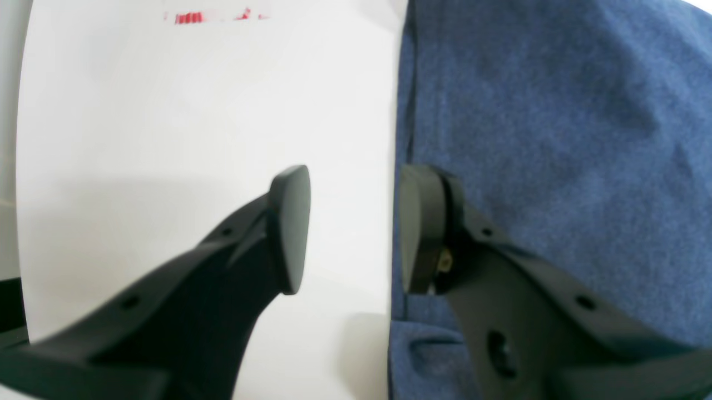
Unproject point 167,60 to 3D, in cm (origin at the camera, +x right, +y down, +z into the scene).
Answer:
(-14.9, -11.0, 23.1)

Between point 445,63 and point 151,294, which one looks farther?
point 445,63

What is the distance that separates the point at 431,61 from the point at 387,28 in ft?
0.128

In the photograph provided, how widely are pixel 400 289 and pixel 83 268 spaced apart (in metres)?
0.248

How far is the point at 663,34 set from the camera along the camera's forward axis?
0.190 meters

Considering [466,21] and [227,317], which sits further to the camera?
[466,21]

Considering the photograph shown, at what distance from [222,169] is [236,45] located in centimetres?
9.3

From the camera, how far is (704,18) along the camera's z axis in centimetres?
18.4

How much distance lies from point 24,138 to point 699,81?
19.68 inches

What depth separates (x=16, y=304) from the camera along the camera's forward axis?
245 millimetres

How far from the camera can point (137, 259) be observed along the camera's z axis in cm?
23.1

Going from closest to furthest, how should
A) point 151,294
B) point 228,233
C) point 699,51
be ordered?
1. point 151,294
2. point 228,233
3. point 699,51

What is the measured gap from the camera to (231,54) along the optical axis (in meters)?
0.225

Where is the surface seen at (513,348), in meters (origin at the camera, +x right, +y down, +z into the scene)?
(0.035, 0.033, 0.069)

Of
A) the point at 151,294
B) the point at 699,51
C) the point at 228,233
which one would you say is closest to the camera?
the point at 151,294

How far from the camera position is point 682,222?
0.625 ft

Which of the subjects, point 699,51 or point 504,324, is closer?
point 504,324

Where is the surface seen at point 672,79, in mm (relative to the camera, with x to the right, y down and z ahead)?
(201, -80, 191)

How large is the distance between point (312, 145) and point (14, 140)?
25.5 cm

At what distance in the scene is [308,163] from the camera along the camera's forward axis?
0.217 metres

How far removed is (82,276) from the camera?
23.6cm

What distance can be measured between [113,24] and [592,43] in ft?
1.155

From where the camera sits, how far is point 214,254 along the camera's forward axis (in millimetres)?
72
